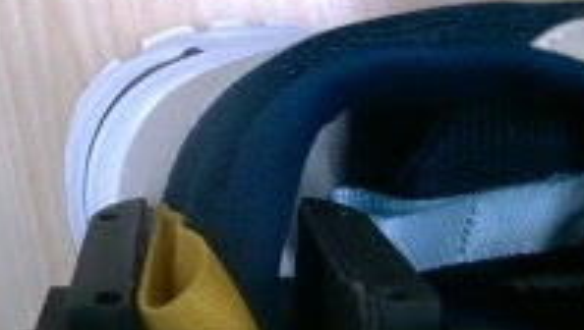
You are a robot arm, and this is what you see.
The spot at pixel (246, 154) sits 0.095 metres from the camera.
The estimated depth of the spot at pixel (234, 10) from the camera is 0.174 metres.
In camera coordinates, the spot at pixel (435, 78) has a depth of 0.108 metres.
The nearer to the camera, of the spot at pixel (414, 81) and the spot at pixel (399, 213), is the spot at pixel (414, 81).
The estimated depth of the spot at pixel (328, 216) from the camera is 0.102 metres.
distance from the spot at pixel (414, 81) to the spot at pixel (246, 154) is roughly 0.031 metres
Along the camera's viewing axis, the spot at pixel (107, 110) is 0.162 metres out.
